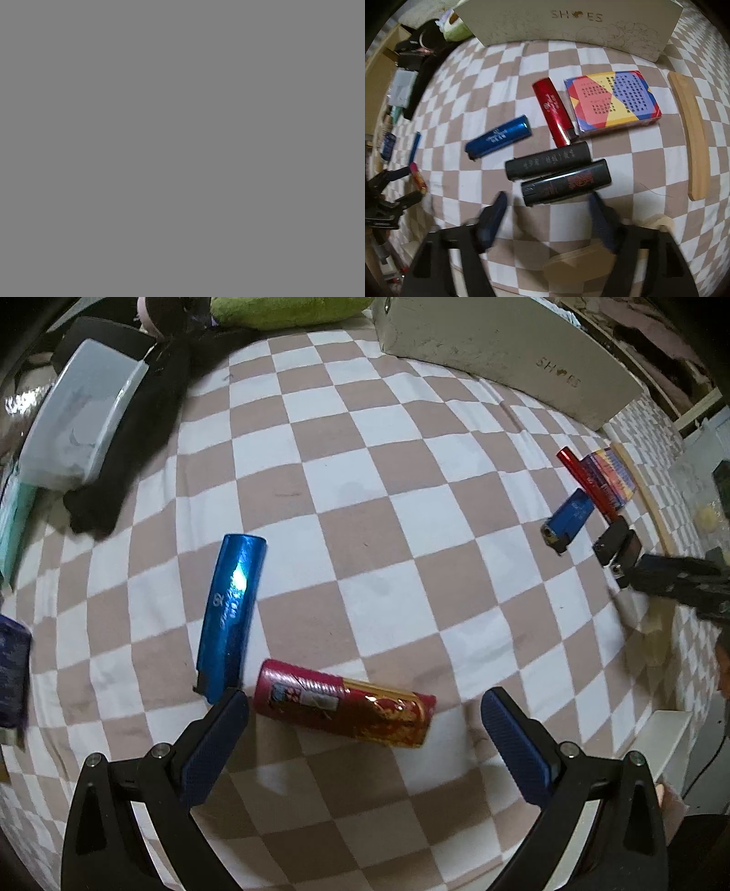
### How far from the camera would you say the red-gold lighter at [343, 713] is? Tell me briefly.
It's 11.0 cm away.

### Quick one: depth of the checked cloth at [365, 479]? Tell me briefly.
About 14.4 cm.

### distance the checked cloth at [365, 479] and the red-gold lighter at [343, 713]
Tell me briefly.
roughly 12.0 cm

